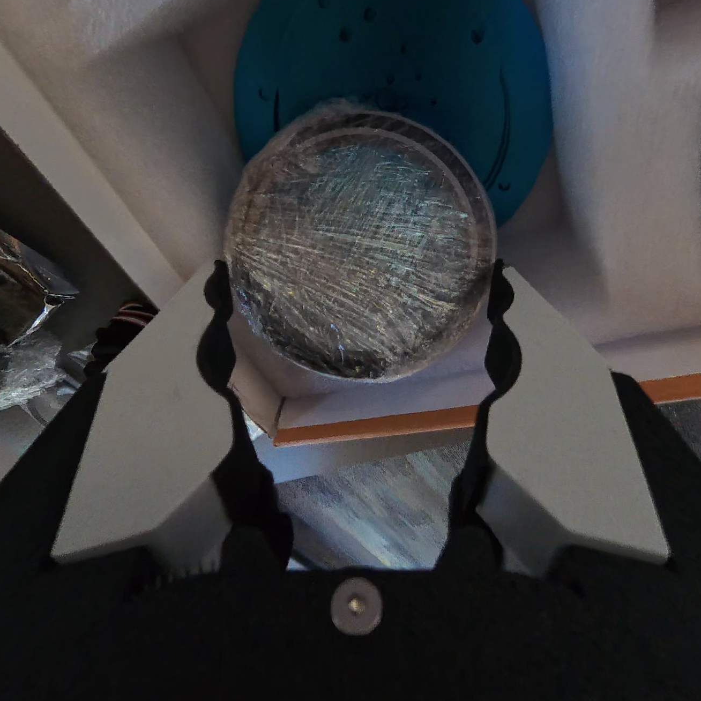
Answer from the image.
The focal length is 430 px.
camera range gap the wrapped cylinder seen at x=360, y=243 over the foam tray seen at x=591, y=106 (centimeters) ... 4.5
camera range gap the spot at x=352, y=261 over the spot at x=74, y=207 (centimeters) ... 2.4
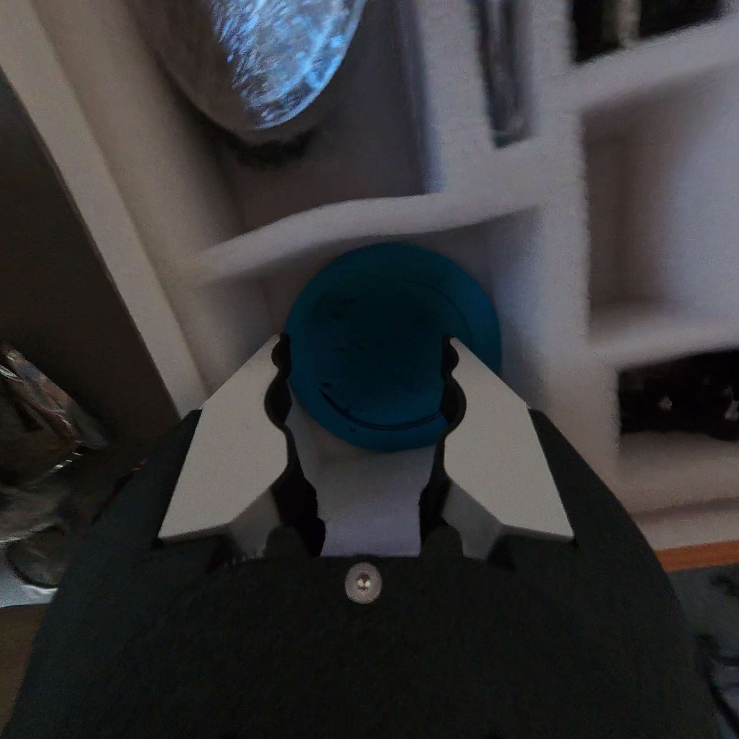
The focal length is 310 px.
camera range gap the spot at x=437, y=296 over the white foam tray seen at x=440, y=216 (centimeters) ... 6.4
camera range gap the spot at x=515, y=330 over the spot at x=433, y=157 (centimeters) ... 3.5
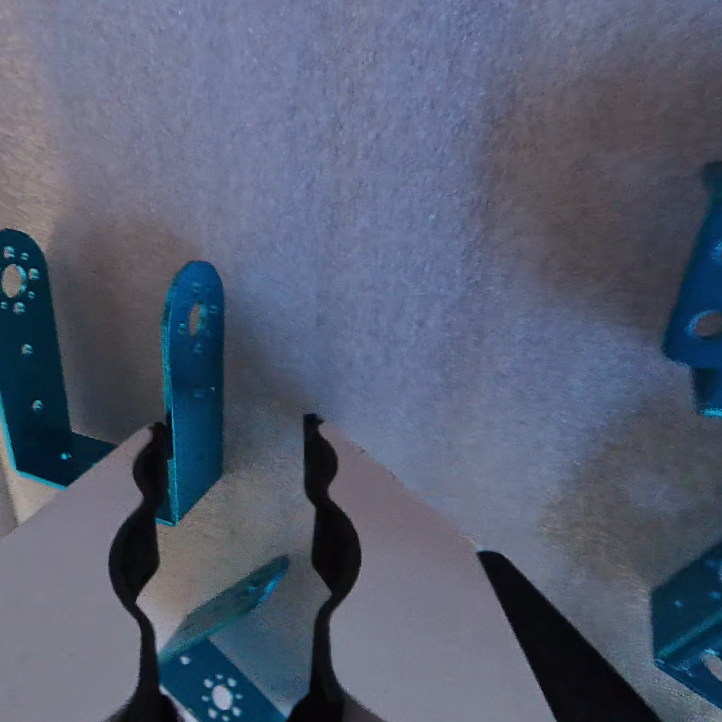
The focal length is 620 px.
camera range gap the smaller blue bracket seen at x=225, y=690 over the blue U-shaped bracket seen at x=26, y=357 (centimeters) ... 3.7
